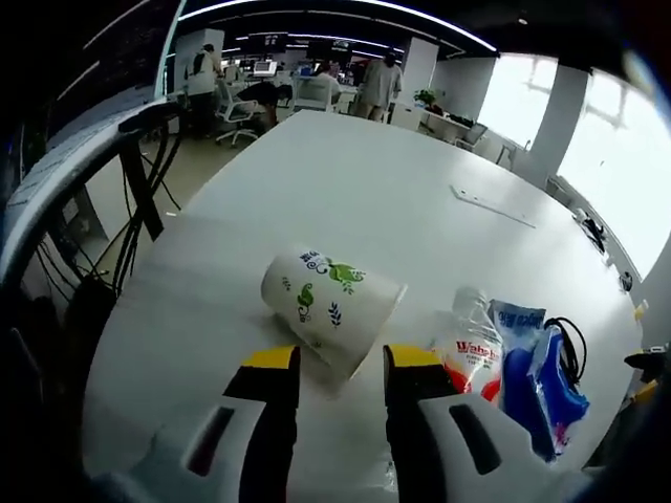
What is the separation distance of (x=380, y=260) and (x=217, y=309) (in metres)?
0.166

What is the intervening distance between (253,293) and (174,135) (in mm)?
3662

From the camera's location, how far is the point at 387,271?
0.222 metres

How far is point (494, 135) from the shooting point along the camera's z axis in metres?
2.742

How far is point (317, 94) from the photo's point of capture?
2.020m

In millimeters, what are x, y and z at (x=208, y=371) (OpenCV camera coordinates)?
(-98, 88, 121)

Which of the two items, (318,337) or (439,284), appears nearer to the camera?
(318,337)

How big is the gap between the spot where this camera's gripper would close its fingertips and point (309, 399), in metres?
0.055

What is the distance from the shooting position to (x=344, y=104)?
2483 mm

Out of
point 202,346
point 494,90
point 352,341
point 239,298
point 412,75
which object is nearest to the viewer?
point 352,341

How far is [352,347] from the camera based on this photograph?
0.348 ft

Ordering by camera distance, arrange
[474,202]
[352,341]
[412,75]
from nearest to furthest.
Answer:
[352,341] → [474,202] → [412,75]

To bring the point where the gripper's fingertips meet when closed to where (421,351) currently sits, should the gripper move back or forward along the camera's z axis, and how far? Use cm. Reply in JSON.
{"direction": "back", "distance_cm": 3.2}

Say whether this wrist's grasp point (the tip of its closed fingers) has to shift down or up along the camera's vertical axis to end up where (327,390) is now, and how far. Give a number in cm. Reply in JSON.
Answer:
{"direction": "down", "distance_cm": 4.7}

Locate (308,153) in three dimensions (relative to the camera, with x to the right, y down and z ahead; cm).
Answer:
(-6.8, -19.5, 41.3)

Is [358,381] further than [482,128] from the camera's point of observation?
No

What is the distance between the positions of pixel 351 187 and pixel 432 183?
0.640 ft

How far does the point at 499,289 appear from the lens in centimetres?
23.1

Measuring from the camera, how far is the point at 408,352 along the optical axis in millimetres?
92

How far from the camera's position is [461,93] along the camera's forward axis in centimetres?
359.5

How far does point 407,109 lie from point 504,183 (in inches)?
100.76

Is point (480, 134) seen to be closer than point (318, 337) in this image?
No

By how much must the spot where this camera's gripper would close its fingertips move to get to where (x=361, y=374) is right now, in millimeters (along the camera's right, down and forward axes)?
(16, 41, 20)

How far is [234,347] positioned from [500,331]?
23.9cm

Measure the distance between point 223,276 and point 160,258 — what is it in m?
0.086

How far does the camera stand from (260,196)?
0.918ft

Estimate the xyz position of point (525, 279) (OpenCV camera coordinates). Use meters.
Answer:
(0.288, 0.046, 0.258)
